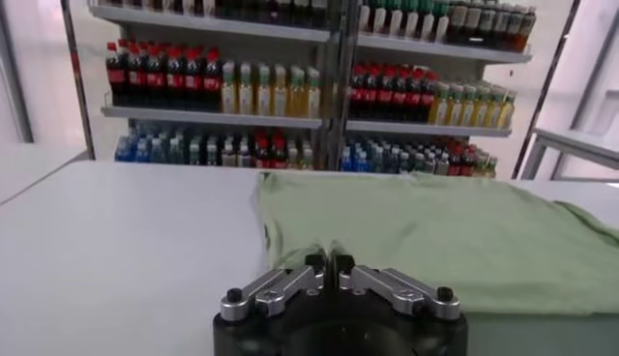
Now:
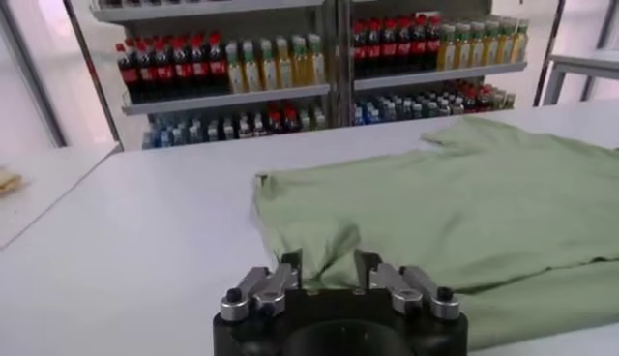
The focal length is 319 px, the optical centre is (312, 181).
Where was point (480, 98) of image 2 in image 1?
[464, 156]
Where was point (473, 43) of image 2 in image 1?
[464, 103]
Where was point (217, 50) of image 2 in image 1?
[213, 67]
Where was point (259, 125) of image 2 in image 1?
[244, 148]
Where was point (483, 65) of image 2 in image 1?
[471, 126]
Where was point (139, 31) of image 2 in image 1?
[135, 34]
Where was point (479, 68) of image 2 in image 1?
[467, 128]
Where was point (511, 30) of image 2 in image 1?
[500, 98]
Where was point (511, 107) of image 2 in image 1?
[492, 170]
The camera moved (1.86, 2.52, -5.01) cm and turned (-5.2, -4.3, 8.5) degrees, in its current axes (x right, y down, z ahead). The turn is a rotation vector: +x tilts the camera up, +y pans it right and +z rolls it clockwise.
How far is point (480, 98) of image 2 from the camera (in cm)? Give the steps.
In image 1: (464, 156)
Lens distortion: small
Without the rotation = (464, 156) rotated by (5.2, 4.3, -8.5) degrees = (489, 100)
Parallax in x = 489 - 480 = 9 px, too small to triangulate
Estimated depth ≈ 157.6 cm
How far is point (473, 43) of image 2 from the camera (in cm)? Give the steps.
In image 1: (464, 103)
Lens distortion: small
Without the rotation = (464, 103) rotated by (5.2, 4.3, -8.5) degrees = (483, 43)
Parallax in x = 483 - 473 = 10 px
Pixels from centre = 483 - 312 = 171 px
Depth = (focal length * move right - pixels from centre * move ahead) / parallax = (319 * 1.86 - 171 * (-5.01)) / 10 = (593.34 - (-856.71)) / 10 = 1450.05 / 10 = 145.0 cm
